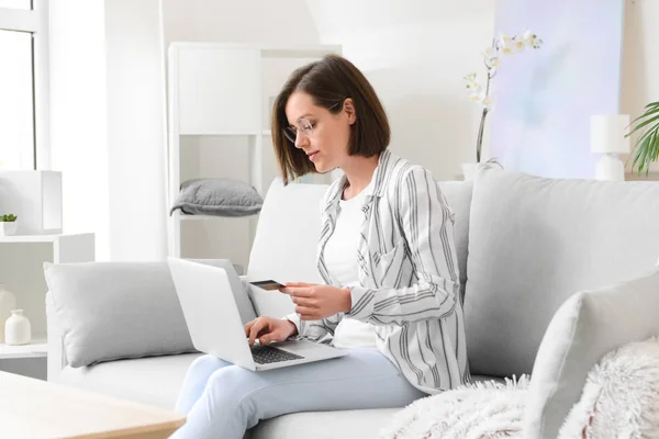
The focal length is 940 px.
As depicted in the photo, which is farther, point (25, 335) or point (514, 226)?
point (25, 335)

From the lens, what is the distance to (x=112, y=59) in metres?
4.00

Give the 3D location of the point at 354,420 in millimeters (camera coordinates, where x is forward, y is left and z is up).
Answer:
(1733, -46, -374)

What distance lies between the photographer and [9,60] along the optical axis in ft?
13.6

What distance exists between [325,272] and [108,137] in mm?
2211

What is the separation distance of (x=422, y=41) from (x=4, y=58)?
1.86 metres

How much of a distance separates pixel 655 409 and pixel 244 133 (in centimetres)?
295

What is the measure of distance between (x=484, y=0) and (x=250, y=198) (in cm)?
130

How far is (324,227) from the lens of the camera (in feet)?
6.91

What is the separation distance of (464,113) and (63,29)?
71.3 inches

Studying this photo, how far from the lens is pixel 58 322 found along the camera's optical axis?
242 cm

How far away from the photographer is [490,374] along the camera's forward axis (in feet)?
6.81

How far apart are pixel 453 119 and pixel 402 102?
287mm

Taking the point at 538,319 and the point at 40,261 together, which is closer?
the point at 538,319

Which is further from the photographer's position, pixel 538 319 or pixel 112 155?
pixel 112 155

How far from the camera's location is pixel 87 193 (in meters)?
4.08

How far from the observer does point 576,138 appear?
11.8ft

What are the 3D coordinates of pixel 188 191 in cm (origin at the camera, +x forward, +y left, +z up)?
(381, 58, 11)

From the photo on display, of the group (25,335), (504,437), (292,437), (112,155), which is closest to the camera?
(504,437)

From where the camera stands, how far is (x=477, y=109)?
4.05 meters

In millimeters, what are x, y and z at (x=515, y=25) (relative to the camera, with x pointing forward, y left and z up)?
(3805, -757, 789)

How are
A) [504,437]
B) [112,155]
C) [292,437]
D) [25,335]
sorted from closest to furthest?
[504,437] → [292,437] → [25,335] → [112,155]

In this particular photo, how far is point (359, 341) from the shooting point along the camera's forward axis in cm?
197
